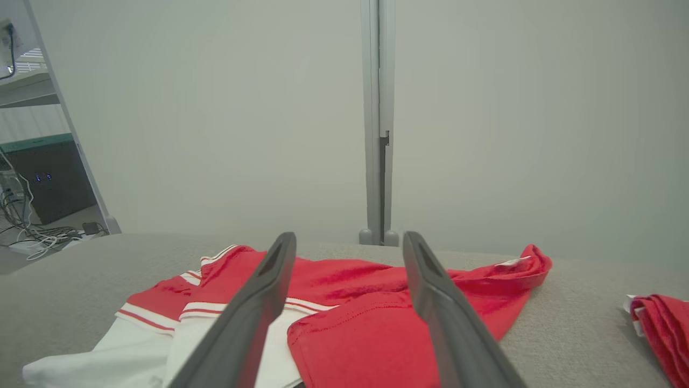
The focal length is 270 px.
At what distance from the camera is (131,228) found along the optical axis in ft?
3.194

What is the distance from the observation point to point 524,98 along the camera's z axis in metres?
0.534

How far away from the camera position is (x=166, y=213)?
902 millimetres

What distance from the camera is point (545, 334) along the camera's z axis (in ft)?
0.755

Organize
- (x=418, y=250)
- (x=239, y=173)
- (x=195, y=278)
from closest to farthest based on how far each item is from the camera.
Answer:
(x=418, y=250) < (x=195, y=278) < (x=239, y=173)

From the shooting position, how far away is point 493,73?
533 mm

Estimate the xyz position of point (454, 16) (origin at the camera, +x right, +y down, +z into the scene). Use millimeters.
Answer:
(222, -395, 516)

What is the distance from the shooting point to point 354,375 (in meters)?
0.180

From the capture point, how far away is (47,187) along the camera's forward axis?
4.540 ft

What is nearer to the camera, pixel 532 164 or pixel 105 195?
pixel 532 164

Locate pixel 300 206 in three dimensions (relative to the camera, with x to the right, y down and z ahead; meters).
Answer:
(-0.123, -0.027, 0.763)

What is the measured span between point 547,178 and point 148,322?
0.742 metres

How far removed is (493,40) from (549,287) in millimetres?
484

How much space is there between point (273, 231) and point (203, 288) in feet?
1.731

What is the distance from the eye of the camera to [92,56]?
2.455ft

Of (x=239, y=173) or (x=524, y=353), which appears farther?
(x=239, y=173)

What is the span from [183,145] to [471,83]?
2.570ft

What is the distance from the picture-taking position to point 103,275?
36.7cm

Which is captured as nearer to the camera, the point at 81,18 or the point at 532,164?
the point at 532,164

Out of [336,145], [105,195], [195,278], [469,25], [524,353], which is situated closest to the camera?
[524,353]

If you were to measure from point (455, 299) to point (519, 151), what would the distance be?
63.2 cm

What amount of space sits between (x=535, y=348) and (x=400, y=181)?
490mm

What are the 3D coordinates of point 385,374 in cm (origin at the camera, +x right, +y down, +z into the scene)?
(2.9, 10.9, 18.0)
